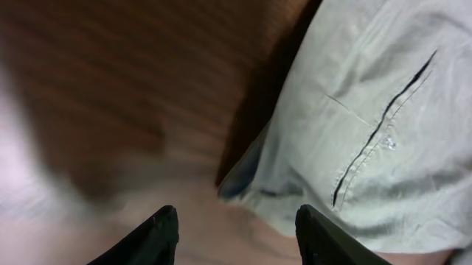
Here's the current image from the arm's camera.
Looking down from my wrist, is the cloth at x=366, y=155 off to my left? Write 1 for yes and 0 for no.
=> 0
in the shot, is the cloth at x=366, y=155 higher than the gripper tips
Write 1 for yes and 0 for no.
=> 1
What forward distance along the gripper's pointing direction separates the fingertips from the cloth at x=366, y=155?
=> roughly 9.4 cm
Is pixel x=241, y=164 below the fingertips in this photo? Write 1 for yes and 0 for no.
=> 0
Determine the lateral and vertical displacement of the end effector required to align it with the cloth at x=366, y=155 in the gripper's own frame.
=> 10.4 cm right, then 2.9 cm down
